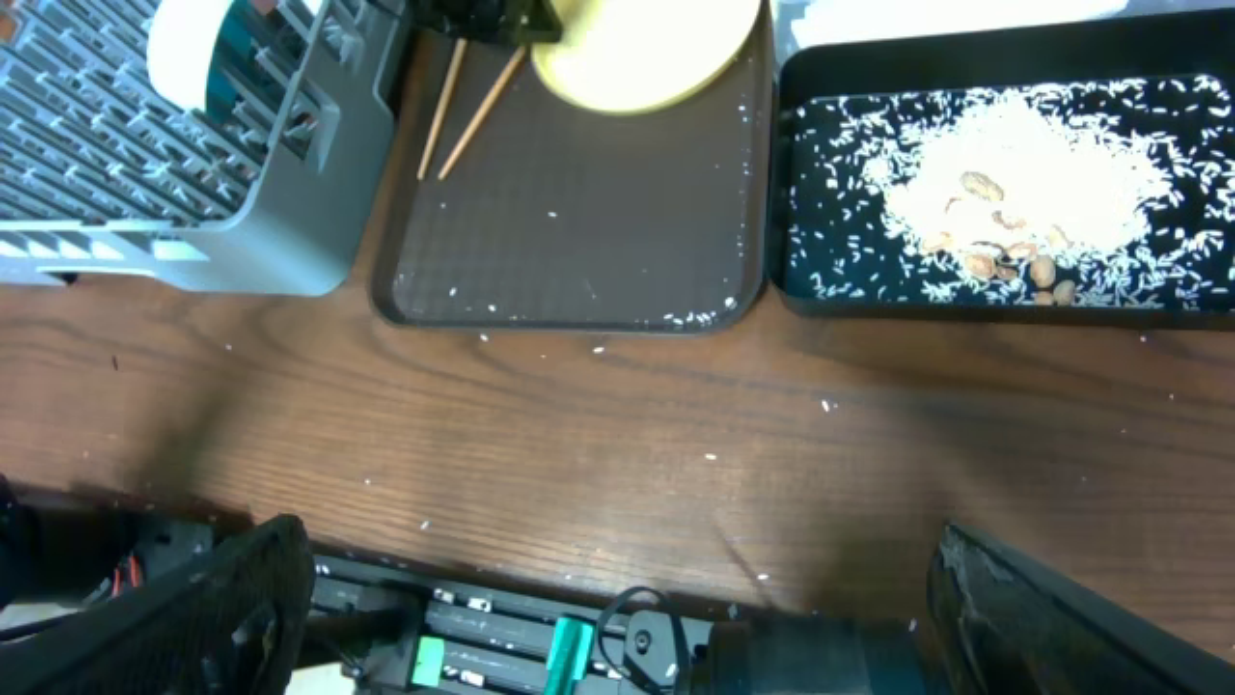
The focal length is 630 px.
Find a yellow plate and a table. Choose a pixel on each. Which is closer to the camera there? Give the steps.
Yellow plate: pixel (647, 55), depth ≈ 49.0 cm
Table: pixel (579, 444), depth ≈ 40.4 cm
Compare the depths: 40.4 < 49.0
Closer to the camera: table
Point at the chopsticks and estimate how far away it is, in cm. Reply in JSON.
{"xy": [444, 105], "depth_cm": 53.9}
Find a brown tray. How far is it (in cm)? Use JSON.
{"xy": [579, 232], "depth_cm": 45.7}
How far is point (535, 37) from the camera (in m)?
0.499
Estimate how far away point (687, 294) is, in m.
0.417
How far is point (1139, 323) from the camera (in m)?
0.331
